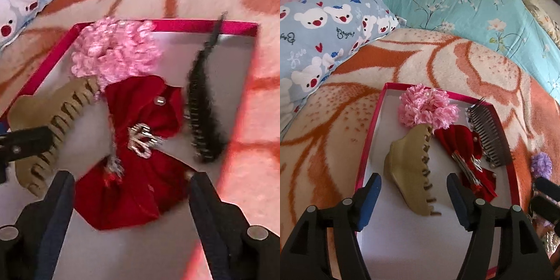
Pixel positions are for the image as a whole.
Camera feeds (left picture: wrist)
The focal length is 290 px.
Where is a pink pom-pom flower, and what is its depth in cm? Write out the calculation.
Pixel: (113, 51)
Opposite edges: (72, 65), (155, 36)
Size in pixels = √((155 - 72)² + (65 - 36)²) = 88 px
Physical size ≈ 8.3 cm
Distance = focal length × physical size / size in pixels = 290 × 8.3 / 88 = 27.4 cm
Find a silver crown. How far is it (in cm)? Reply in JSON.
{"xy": [142, 140], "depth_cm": 20.7}
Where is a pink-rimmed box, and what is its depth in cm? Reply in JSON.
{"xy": [48, 74], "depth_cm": 30.7}
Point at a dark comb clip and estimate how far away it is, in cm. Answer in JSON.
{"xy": [200, 110], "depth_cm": 19.8}
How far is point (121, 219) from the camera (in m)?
0.176
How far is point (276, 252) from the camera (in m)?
0.066
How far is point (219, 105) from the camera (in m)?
0.215
